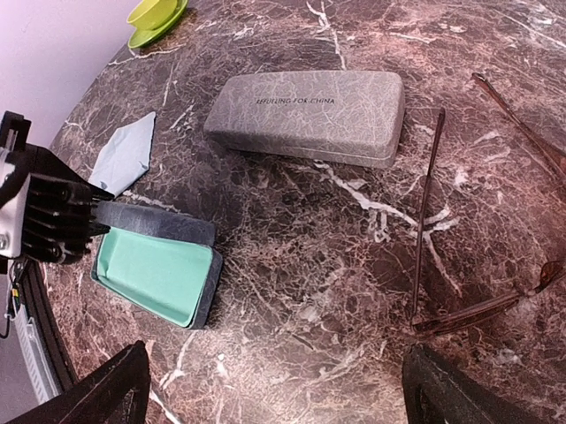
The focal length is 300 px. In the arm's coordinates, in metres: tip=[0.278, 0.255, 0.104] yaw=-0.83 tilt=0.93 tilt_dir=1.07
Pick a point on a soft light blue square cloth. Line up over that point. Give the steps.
Soft light blue square cloth: at (122, 162)
Where the gripper would land: (338, 351)
Error right in the picture: about -0.257 m
Error up in the picture: about 0.212 m
Picture right, in the arm's axes = (cos(yaw), sin(yaw)) = (cos(-0.83), sin(-0.83)) = (0.675, -0.738)
Picture up, in the arm's axes = (-sin(yaw), cos(yaw)) = (0.738, 0.675)
Move = error right * picture right + error up * picture up = -0.257 * (0.675, -0.738) + 0.212 * (0.738, 0.675) = (-0.017, 0.333) m
Goal = tip + move = (0.278, 0.255) + (-0.017, 0.333) = (0.261, 0.588) m
Length of the move = sqrt((-0.017)^2 + 0.333^2) = 0.333 m
Already lined up (within 0.02 m)? 0.333 >= 0.02, so no
